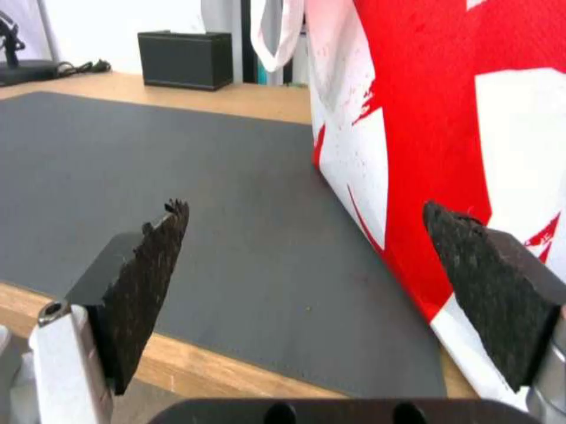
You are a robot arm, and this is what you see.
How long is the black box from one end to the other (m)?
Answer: 0.228
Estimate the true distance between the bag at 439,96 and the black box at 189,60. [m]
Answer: 0.670
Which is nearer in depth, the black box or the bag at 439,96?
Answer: bag
